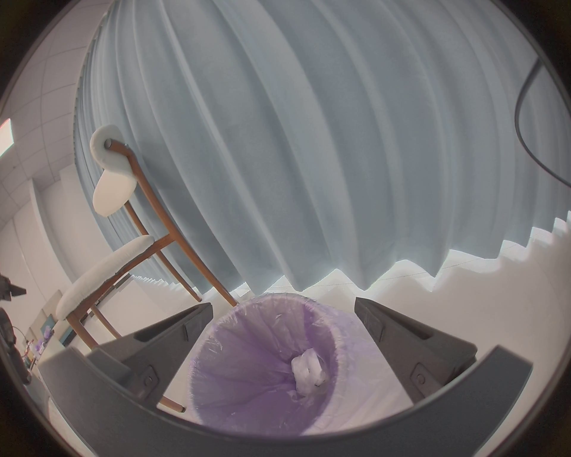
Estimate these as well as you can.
- which farther the spot at pixel column 340, row 167 or the spot at pixel column 264, row 264: the spot at pixel column 264, row 264
- the spot at pixel column 170, row 179 camera depth: 47 centimeters
- depth of the spot at pixel column 322, row 167: 30 centimeters
